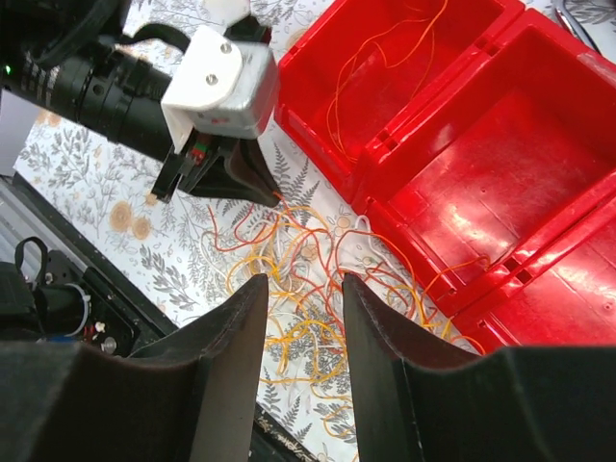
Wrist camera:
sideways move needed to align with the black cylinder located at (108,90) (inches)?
4.7 inches left
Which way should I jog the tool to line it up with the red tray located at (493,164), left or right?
right
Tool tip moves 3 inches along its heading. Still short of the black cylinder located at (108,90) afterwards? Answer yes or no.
yes
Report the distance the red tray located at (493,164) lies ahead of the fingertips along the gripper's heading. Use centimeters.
about 16.5 centimeters
